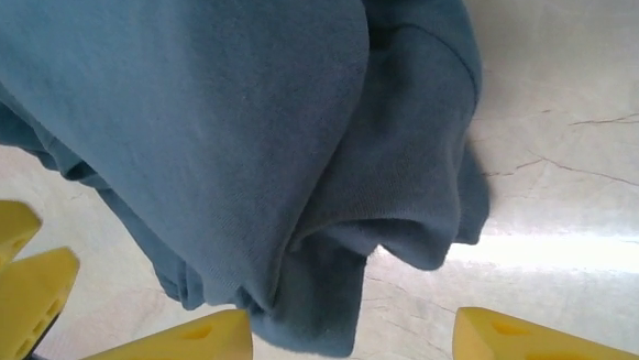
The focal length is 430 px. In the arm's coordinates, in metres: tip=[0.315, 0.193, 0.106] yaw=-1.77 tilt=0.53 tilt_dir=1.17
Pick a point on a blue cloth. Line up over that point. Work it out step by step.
Blue cloth: pixel (254, 72)
Spot straight below the gripper: (464, 187)
Gap right in the picture ≈ -0.026 m
Gap up in the picture ≈ 0.053 m
Picture right, in the arm's axes = (cos(yaw), sin(yaw)) = (cos(-1.77), sin(-1.77)) = (-0.198, -0.980)
Picture up, in the arm's axes = (-sin(yaw), cos(yaw)) = (0.980, -0.198)
Move = gap right × picture right + gap up × picture up = -0.026 × (-0.198, -0.980) + 0.053 × (0.980, -0.198) = (0.057, 0.015) m
Goal = tip + move = (0.315, 0.193) + (0.057, 0.015) = (0.372, 0.208) m
Distance to move = √(0.057² + 0.015²) = 0.059 m
Lined up before the move (within 0.02 m)? 0.059 ≥ 0.02, so no
